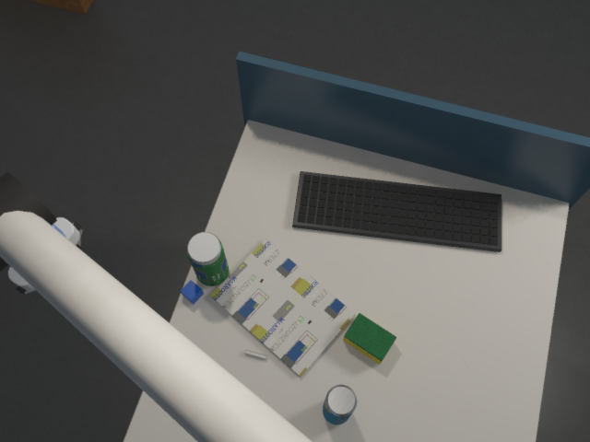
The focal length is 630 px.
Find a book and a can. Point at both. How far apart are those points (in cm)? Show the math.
Book: at (283, 307), depth ≈ 125.6 cm
Can: at (339, 404), depth ≈ 106.0 cm
Gap in the image plane ≈ 16.8 cm
Depth gap = 125.6 - 106.0 = 19.6 cm
Total distance = √(gap in the image plane² + depth gap²) = √(16.8² + 19.6²) = 25.8 cm
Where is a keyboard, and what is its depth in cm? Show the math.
Location: (398, 211)
Edge pixels: (296, 199), (501, 223)
Size in the image = √((501 - 296)² + (223 - 199)²) = 206 px
True size ≈ 43.2 cm
Depth = focal length · true size / size in the image = 630 · 43.2 / 206 = 132.1 cm
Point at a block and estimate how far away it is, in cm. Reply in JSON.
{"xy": [192, 292], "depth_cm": 124.6}
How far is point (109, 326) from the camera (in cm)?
57.3
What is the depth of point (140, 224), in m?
2.329
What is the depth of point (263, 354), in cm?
122.0
